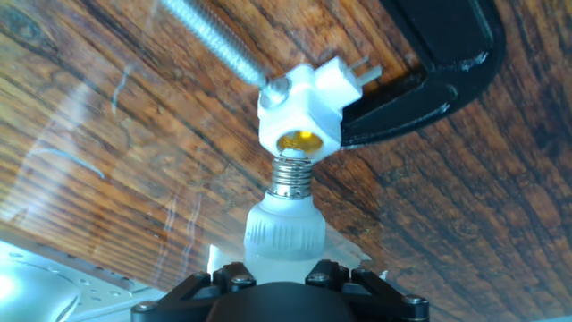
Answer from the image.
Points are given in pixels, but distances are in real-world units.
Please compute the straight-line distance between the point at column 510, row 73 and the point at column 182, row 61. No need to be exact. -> about 0.21 meters
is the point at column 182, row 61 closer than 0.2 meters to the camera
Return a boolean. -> false
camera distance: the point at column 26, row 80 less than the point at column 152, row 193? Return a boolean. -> true
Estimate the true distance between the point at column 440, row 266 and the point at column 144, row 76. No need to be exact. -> about 0.39 meters
